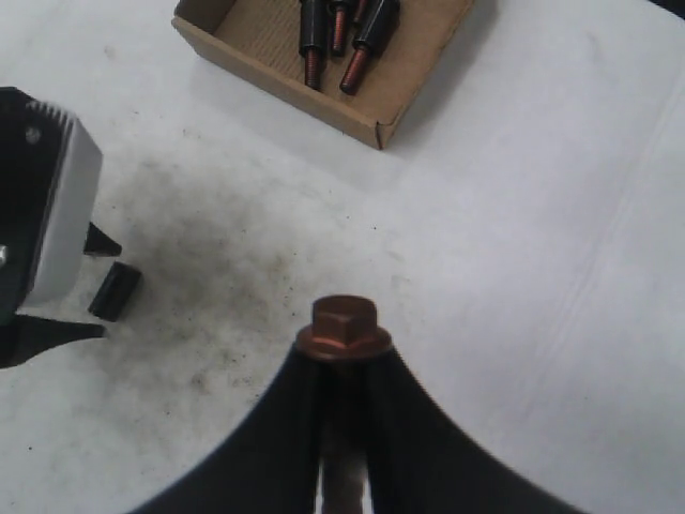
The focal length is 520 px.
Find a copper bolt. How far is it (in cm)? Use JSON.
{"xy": [355, 72], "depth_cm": 34.0}
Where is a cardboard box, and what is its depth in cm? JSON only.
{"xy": [246, 36], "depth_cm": 36.5}
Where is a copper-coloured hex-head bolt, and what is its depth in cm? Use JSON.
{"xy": [344, 332], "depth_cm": 10.1}
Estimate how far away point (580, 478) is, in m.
0.283
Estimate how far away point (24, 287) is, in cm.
16.4
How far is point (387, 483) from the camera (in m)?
0.083
